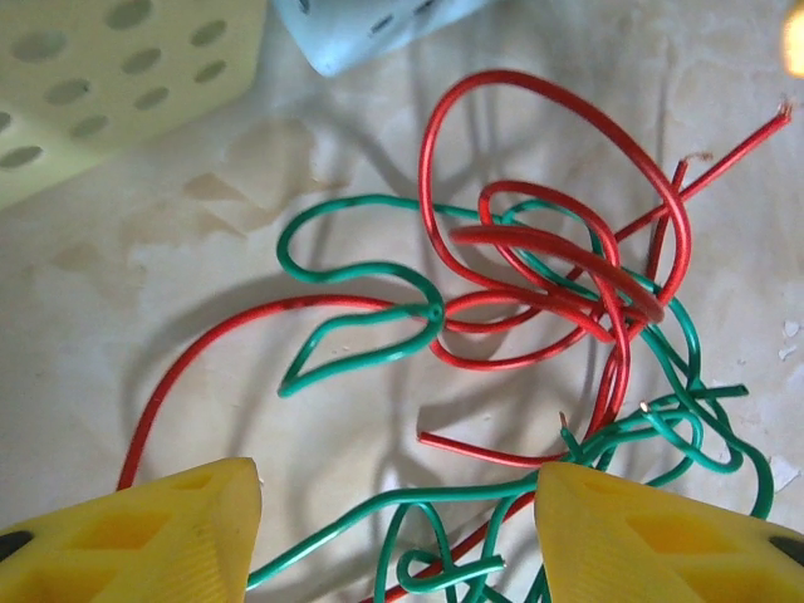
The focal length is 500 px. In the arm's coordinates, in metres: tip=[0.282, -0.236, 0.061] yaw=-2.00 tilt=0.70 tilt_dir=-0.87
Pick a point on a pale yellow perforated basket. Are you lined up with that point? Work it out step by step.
Pale yellow perforated basket: pixel (102, 74)
Spot straight below the gripper: (340, 455)
Offset right in the picture: about -0.057 m
Offset up in the picture: about 0.076 m
Picture right, in the arm's axes = (cos(yaw), sin(yaw)) = (cos(-2.00), sin(-2.00)) = (-0.416, -0.909)
Picture up, in the arm's axes = (-sin(yaw), cos(yaw)) = (0.909, -0.416)
Move = offset right * picture right + offset up * picture up = -0.057 * (-0.416, -0.909) + 0.076 * (0.909, -0.416) = (0.093, 0.020) m
Goal = tip + move = (0.282, -0.236) + (0.093, 0.020) = (0.375, -0.216) m
Length of the move = sqrt(0.093^2 + 0.020^2) = 0.095 m
Lined up (within 0.02 m)? 0.095 >= 0.02, so no
